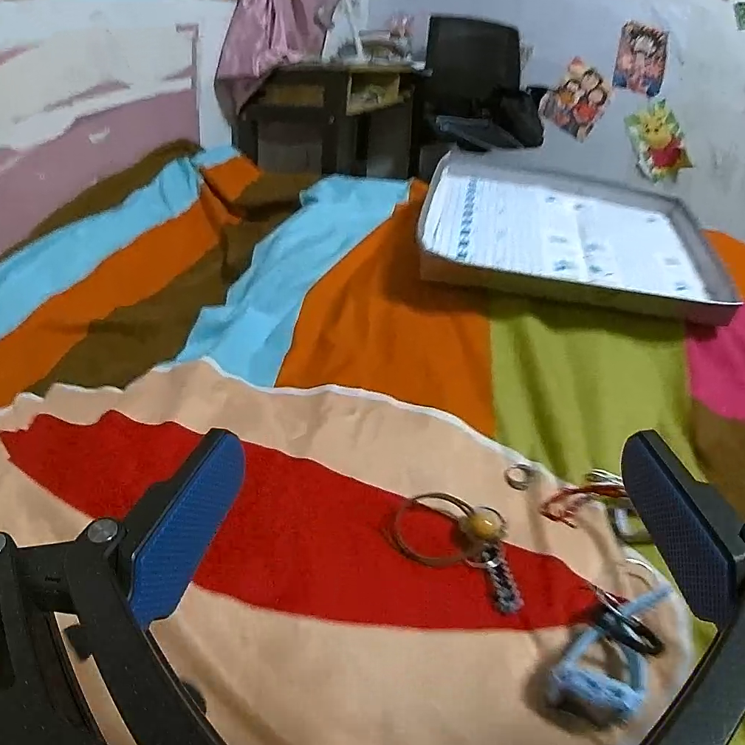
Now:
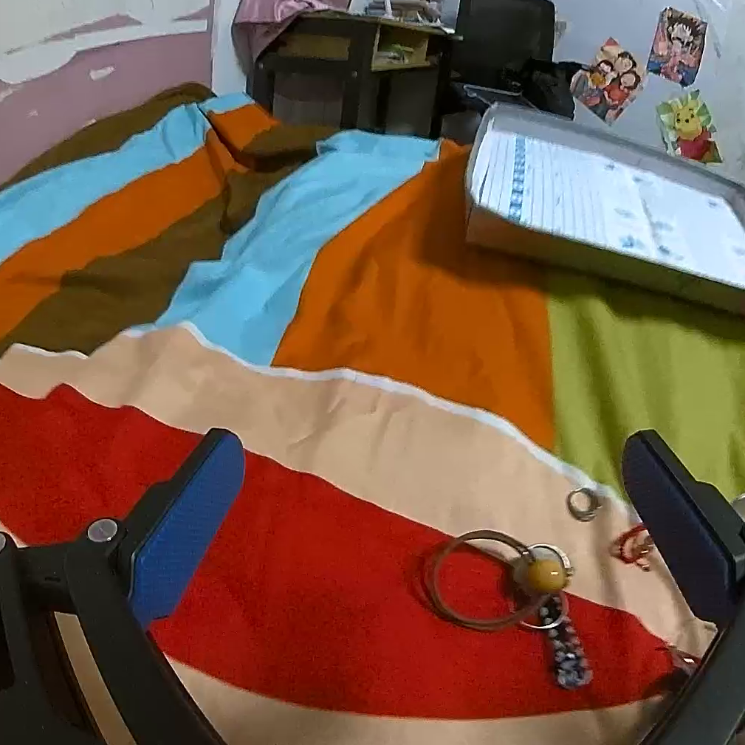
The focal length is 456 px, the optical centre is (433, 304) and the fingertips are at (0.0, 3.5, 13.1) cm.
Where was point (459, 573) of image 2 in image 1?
[419, 525]
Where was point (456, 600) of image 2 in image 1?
[417, 544]
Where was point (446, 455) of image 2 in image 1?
[407, 442]
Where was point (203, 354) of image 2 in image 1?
[221, 380]
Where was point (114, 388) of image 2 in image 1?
[154, 410]
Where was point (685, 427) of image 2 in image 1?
[612, 415]
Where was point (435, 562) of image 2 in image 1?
[400, 518]
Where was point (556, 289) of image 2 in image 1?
[497, 311]
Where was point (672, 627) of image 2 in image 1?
[597, 572]
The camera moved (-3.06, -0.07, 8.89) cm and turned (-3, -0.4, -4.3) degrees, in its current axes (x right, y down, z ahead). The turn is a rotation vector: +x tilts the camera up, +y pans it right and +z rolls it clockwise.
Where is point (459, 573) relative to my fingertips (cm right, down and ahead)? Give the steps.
Match in image 1: (419, 525)
Lens distortion: too large to triangulate
Estimated depth ≈ 19.3 cm
Right of the camera ≈ 1.3 cm
Down from the camera ≈ 13.0 cm
Offset = (right, down, depth) - fingertips = (1.3, 13.0, 19.3) - (0.0, 3.5, 13.1) = (1.3, 9.5, 6.2) cm
Would closing now pinch that exact spot? no
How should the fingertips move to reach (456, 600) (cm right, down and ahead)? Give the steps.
Match in image 1: (417, 544)
Lens distortion: too large to triangulate
Estimated depth ≈ 18.1 cm
Right of the camera ≈ 1.1 cm
Down from the camera ≈ 13.9 cm
Offset = (right, down, depth) - fingertips = (1.1, 13.9, 18.1) - (0.0, 3.5, 13.1) = (1.1, 10.4, 5.0) cm
Would closing now pinch that exact spot? no
